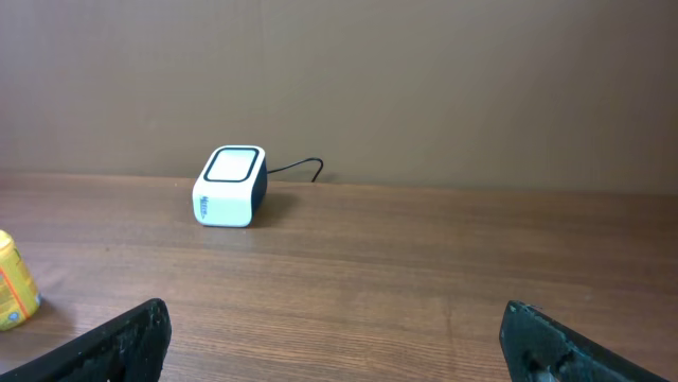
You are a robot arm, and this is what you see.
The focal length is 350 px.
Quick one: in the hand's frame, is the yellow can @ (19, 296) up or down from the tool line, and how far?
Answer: Move 16.6 cm down.
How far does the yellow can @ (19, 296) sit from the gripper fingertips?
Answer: Distance is 40.4 cm.
